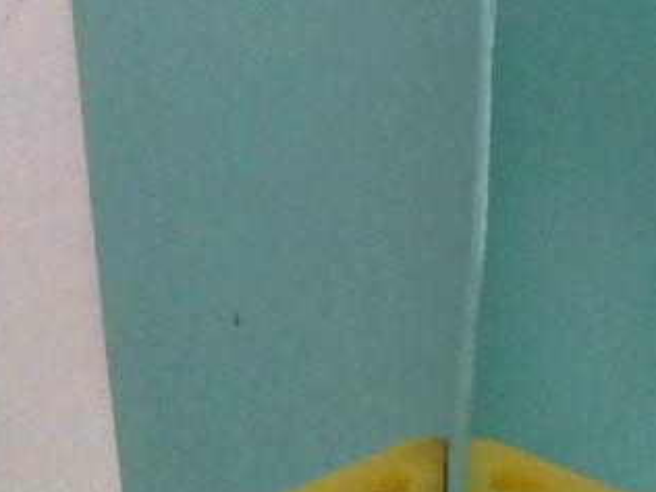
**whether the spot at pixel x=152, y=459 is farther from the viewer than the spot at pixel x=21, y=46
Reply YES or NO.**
NO

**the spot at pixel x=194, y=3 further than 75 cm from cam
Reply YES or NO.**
NO

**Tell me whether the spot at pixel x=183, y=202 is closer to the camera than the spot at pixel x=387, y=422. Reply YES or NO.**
NO

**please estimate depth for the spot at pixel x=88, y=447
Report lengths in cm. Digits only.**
28.4

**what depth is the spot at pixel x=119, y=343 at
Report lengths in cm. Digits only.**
29.2

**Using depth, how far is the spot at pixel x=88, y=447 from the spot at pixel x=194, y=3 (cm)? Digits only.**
16.7

